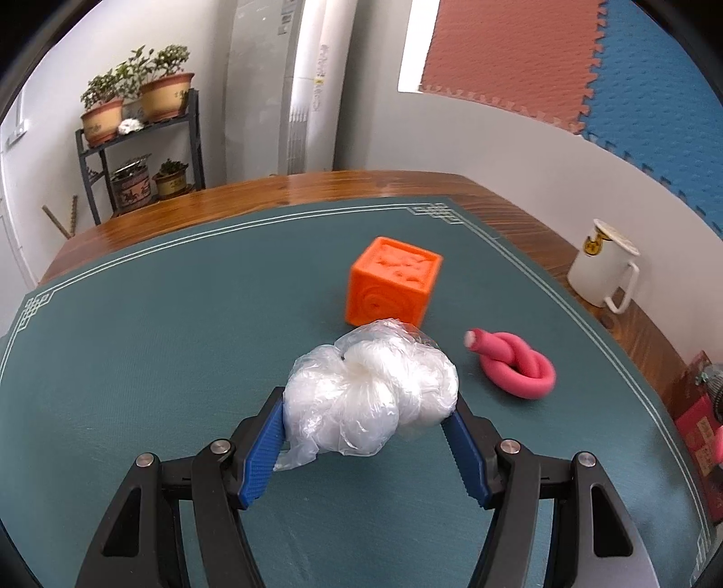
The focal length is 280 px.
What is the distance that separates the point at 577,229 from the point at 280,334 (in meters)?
0.581

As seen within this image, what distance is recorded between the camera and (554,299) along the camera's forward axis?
279 millimetres

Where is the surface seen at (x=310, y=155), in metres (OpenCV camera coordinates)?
(-0.233, -0.687, 1.027)

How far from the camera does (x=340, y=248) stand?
29.4 cm

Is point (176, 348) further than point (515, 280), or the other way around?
point (515, 280)

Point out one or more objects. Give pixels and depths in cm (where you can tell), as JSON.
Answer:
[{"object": "orange cube", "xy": [392, 282], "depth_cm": 17.6}, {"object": "table", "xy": [280, 190], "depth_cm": 41.9}, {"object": "plant shelf", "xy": [139, 149]}, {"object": "pink knotted foam tube", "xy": [517, 365], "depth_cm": 18.3}, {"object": "green mat", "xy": [135, 343], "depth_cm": 17.2}, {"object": "white mug", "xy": [603, 267]}]

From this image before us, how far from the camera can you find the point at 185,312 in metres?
0.203

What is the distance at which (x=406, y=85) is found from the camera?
72.8cm

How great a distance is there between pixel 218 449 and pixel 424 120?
970 mm

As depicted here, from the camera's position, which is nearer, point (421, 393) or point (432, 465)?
point (421, 393)

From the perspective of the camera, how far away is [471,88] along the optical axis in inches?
21.20

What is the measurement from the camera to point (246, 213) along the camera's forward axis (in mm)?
348

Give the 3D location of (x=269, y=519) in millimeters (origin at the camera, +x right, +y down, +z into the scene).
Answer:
(-50, 104, 110)

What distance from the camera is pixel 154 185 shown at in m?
0.966

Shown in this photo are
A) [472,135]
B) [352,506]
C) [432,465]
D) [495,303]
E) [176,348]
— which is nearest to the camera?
[352,506]

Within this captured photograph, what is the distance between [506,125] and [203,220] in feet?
2.214

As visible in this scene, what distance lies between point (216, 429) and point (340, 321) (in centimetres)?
12.2

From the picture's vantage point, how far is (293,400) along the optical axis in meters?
0.097
